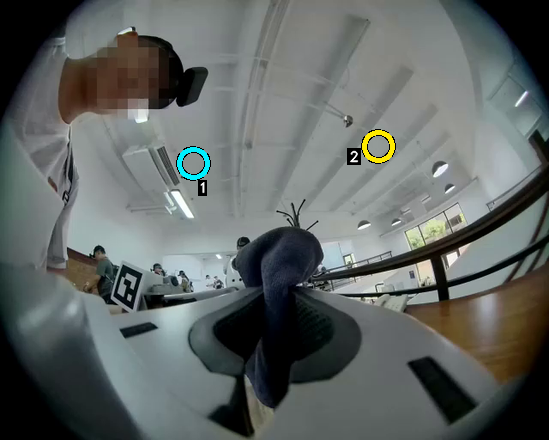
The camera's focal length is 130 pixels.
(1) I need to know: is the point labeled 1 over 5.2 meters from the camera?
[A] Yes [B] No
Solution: B
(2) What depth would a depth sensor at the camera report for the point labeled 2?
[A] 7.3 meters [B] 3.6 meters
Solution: B
